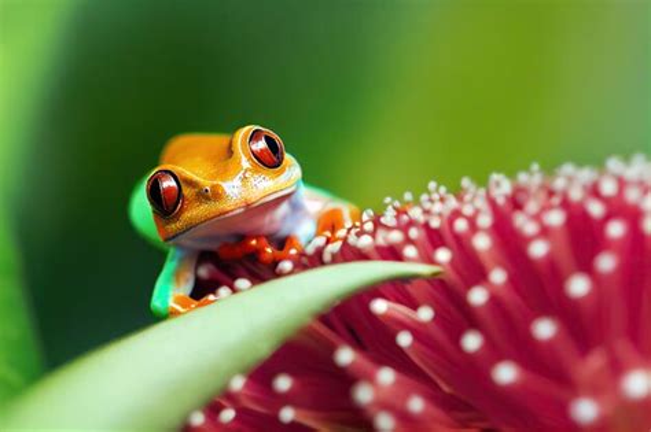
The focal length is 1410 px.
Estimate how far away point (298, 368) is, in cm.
16.9
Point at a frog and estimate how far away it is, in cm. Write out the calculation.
Position in the image: (228, 207)
Edge pixels: (138, 232), (352, 205)
Size in the image = √((352 − 138)² + (232 − 205)²) = 216 px
Real size ≈ 2.8 cm
Depth = focal length × real size ÷ size in the image = 1410 × 2.8 ÷ 216 = 18.3 cm
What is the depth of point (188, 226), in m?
0.178
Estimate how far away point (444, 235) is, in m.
0.166
